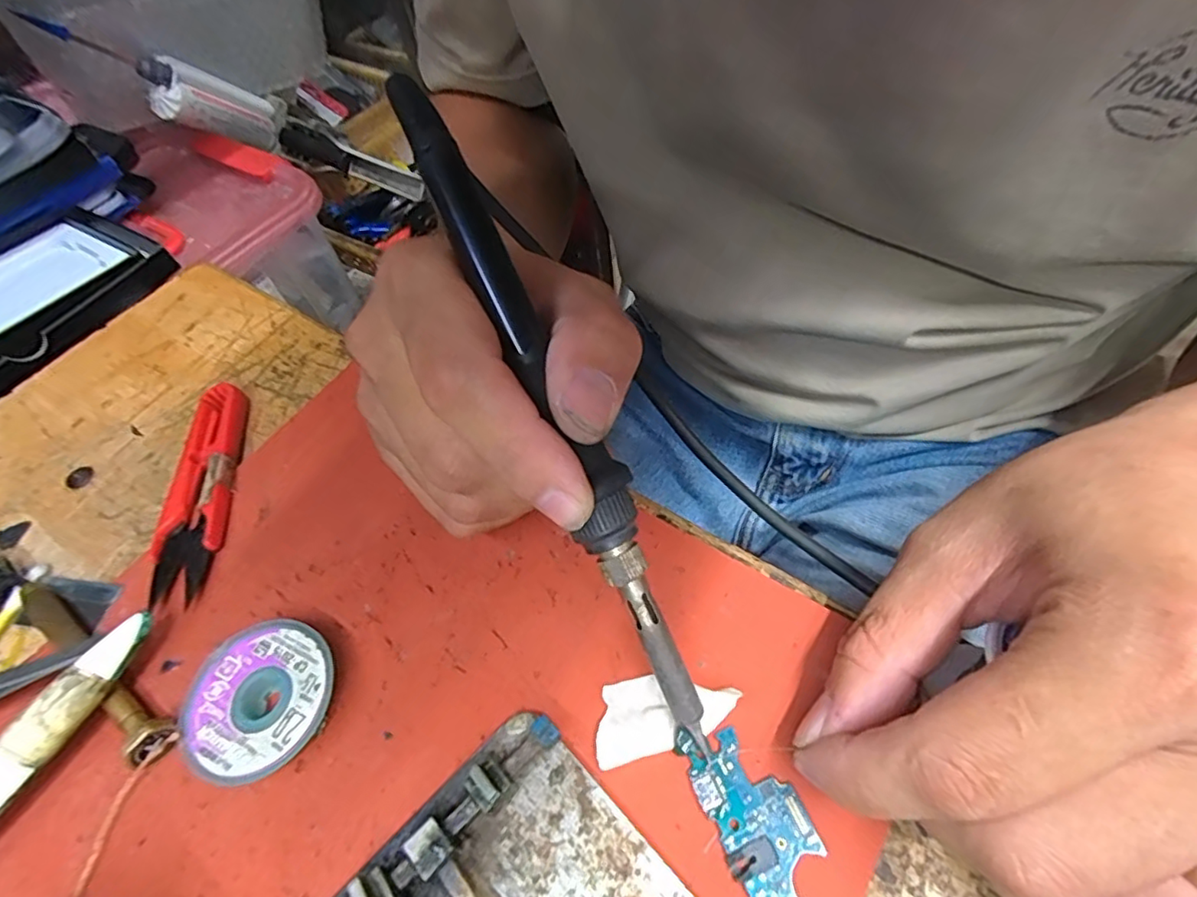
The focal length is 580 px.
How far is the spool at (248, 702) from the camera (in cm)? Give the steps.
Edges: (257, 623), (256, 780)
Real span ≈ 4.8 cm
Span in the image = √((257 − 256)² + (780 − 623)²) = 157 px
Depth = focal length × real span ÷ span in the image = 580 × 4.8 ÷ 157 = 17.7 cm
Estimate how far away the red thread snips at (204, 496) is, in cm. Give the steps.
Edges: (227, 383), (156, 608)
Real span ≈ 9.3 cm
Span in the image = √((227 − 156)² + (608 − 383)²) = 236 px
Depth = focal length × real span ÷ span in the image = 580 × 9.3 ÷ 236 = 22.9 cm
